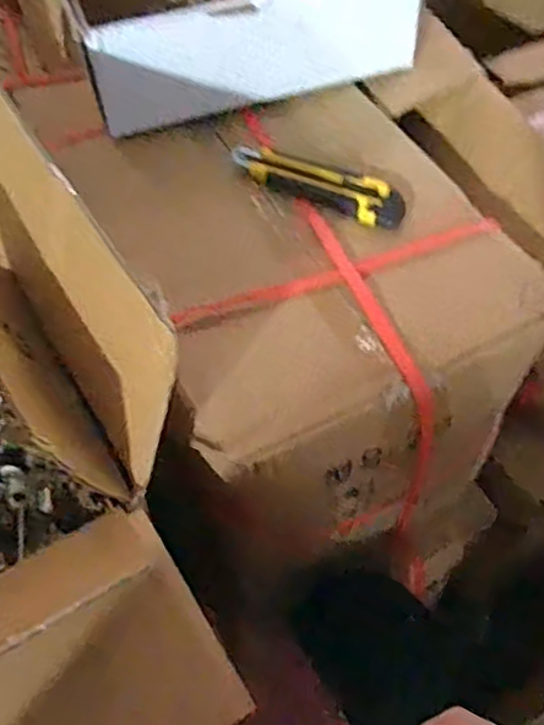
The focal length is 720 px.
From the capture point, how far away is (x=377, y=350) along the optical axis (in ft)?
1.714

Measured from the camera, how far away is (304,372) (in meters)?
0.513

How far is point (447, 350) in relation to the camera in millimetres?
511

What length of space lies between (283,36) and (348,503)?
0.399m

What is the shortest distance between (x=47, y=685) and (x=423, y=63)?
0.628m

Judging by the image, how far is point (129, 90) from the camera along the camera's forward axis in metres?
0.623

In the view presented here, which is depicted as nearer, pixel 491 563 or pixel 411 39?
pixel 411 39

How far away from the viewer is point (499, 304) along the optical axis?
1.764 feet

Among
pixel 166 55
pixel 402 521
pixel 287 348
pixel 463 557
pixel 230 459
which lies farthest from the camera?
pixel 463 557

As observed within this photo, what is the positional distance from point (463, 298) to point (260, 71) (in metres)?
0.278

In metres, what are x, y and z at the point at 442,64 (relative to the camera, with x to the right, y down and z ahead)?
(0.165, -0.287, 0.701)

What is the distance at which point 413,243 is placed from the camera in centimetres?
58.0

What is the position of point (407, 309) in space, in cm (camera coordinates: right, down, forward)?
(10.3, -4.0, 54.4)

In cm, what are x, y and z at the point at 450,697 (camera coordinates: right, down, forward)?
(18.7, 35.2, 73.8)

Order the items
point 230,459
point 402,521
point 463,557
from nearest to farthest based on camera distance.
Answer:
point 230,459 → point 402,521 → point 463,557

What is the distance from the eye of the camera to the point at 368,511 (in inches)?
23.00

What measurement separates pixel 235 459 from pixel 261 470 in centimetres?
1.9

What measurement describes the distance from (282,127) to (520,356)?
30.1 centimetres

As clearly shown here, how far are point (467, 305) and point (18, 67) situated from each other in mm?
912

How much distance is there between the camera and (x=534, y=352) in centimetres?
54.4

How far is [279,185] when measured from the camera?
2.017ft

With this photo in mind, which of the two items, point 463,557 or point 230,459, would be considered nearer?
point 230,459

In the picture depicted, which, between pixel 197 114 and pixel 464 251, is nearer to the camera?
pixel 464 251
